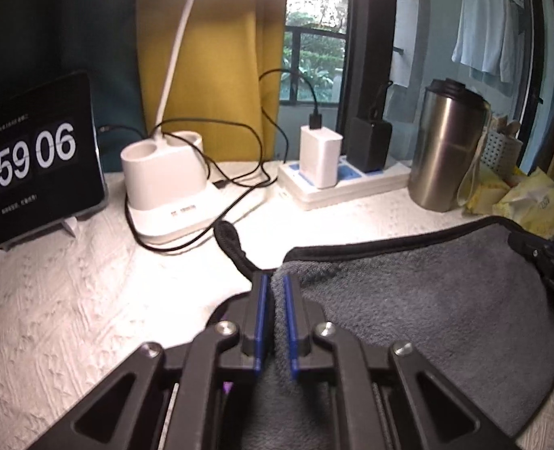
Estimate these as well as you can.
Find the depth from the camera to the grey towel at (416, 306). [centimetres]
13.0
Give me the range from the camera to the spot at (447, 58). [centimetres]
145.2
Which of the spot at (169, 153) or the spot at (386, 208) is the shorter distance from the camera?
spot at (169, 153)
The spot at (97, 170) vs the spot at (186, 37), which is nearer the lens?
spot at (186, 37)
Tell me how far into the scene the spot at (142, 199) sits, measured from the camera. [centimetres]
22.6
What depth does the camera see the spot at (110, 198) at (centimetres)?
25.9
